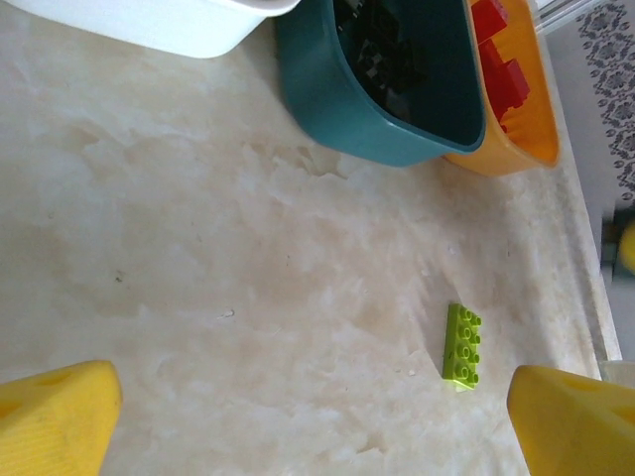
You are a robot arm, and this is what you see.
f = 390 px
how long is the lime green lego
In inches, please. 2.5
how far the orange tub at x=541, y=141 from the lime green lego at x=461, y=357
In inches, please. 10.4
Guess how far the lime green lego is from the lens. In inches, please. 12.2
